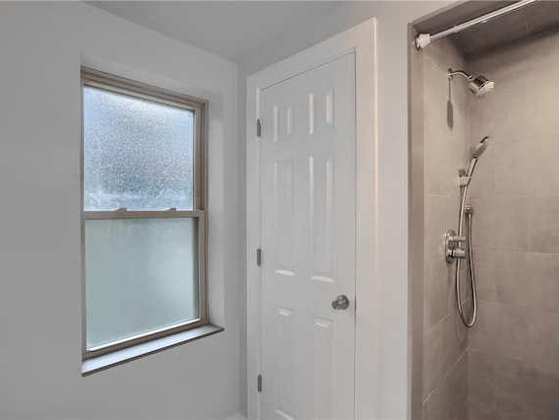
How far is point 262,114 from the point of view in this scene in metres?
1.89

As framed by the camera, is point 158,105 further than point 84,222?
Yes

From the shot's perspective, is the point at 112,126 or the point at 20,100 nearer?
the point at 20,100

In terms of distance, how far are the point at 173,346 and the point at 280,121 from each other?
139cm

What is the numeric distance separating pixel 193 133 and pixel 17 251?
1.20 meters

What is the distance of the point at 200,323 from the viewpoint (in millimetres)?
2094

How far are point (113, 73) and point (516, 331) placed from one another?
2.63m

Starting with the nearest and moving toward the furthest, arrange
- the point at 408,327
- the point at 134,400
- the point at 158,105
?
the point at 408,327 < the point at 134,400 < the point at 158,105

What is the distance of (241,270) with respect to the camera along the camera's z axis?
2084 millimetres

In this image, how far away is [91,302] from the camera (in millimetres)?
1674

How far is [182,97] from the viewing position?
2047 millimetres

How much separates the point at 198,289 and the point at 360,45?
171cm

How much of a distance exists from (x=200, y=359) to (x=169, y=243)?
28.5 inches

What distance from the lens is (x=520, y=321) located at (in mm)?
1809

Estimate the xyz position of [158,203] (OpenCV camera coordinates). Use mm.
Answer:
(-740, -40, 1959)

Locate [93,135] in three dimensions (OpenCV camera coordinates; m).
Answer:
(-1.00, -0.40, 1.70)

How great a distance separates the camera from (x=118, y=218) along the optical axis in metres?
1.75

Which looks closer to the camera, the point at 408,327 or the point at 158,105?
the point at 408,327

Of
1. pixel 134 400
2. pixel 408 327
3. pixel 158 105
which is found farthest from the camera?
pixel 158 105

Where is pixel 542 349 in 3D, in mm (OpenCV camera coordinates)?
(1407, 744, 1739)

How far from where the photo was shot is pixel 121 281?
70.3 inches

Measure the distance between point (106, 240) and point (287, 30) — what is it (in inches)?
58.8

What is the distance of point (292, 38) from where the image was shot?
68.3 inches
